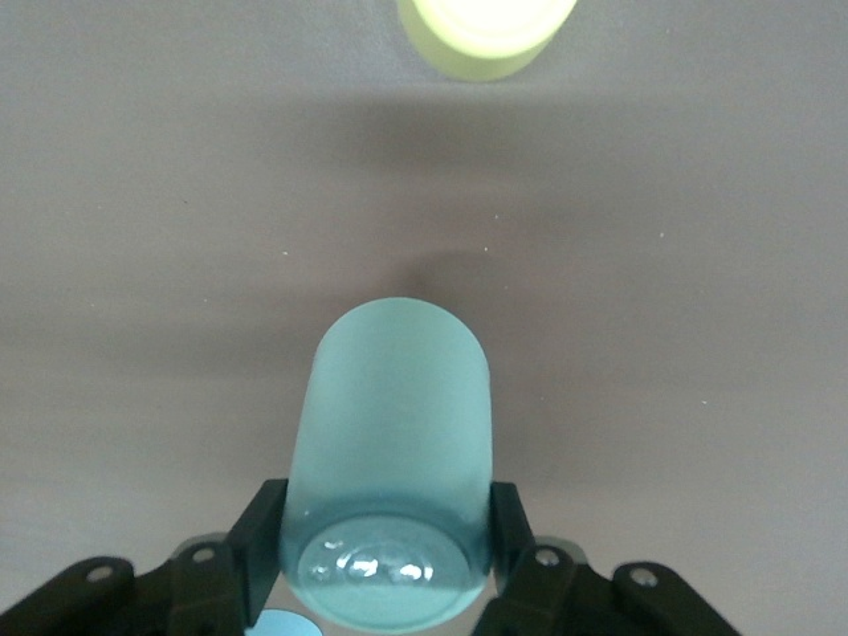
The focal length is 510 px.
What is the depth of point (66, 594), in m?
0.100
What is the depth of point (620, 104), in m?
0.246
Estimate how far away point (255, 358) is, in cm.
31.6
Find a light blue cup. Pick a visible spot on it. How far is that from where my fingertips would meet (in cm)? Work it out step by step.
Where the fingertips would meet: at (393, 506), depth ≈ 16.4 cm
Light blue cup: at (384, 539), depth ≈ 12.5 cm
Forward = object depth - fingertip depth = 12.5 - 16.4 = -3.9 cm
Right of the fingertips ≈ 0.0 cm
Down from the fingertips ≈ -0.6 cm
Distance = √(forward² + right² + down²) = √((-3.9)² + 0.0² + (-0.6)²) = 3.9 cm
